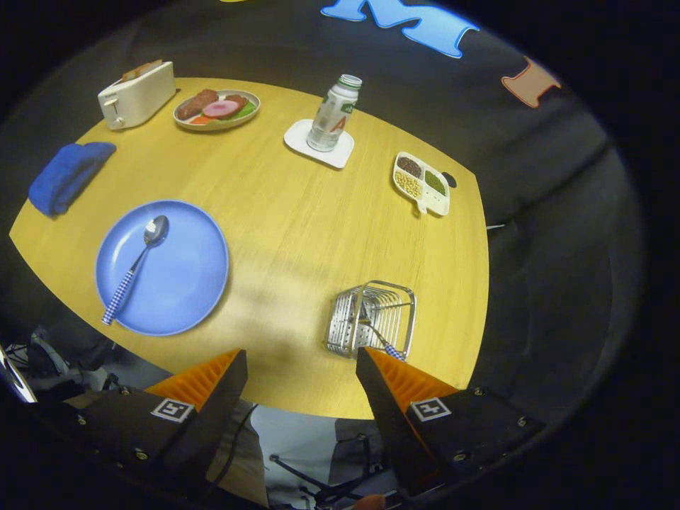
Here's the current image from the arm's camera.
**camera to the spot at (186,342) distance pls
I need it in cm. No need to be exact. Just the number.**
24

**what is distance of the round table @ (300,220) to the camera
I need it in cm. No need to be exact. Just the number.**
37

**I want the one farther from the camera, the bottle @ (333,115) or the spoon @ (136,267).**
bottle

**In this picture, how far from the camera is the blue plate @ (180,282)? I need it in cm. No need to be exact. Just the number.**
26

